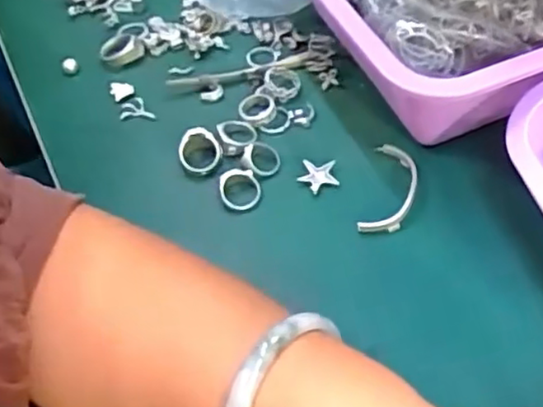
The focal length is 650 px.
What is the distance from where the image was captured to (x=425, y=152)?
1.299 feet

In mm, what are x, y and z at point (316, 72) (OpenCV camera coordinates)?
(32, -89, 444)

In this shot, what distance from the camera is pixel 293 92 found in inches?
17.01

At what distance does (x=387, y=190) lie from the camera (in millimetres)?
378

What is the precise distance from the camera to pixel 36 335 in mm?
281

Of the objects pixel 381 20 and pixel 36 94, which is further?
pixel 36 94

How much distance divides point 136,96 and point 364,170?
6.13 inches

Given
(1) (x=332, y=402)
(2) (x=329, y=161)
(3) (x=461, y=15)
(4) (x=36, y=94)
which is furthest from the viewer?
(4) (x=36, y=94)

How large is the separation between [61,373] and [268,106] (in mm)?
204

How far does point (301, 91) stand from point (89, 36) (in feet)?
0.504

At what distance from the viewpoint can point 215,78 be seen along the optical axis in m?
0.441

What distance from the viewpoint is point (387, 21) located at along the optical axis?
377 mm

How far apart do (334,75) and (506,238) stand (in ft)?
0.535

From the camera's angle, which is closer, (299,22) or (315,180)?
(315,180)

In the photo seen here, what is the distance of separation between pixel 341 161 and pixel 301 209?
40 mm

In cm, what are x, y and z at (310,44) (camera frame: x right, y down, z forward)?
(2.7, -10.8, 44.4)

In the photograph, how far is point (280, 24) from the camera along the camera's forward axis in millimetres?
465

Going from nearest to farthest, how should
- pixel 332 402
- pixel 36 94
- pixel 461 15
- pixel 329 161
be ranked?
pixel 332 402 < pixel 461 15 < pixel 329 161 < pixel 36 94

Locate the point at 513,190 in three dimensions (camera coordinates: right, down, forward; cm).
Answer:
(14.6, -0.8, 37.4)

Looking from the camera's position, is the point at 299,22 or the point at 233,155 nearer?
the point at 233,155

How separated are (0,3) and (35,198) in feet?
0.827

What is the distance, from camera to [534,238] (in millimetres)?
356

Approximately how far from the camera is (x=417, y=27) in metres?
0.360
